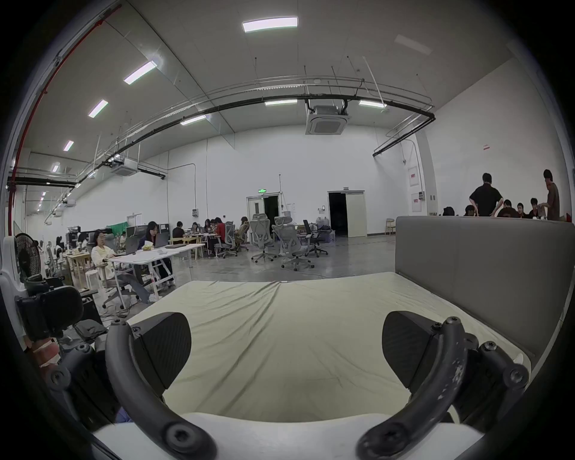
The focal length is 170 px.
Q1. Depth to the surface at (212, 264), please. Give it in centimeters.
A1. 419.8cm.

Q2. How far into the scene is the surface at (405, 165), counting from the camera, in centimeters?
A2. 669.9cm.

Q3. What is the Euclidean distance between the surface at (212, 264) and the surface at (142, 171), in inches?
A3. 230.6in.

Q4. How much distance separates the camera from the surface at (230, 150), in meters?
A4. 7.065m.

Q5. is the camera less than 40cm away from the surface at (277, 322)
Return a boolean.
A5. False

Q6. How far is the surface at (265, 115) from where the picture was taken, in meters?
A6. 5.894m.

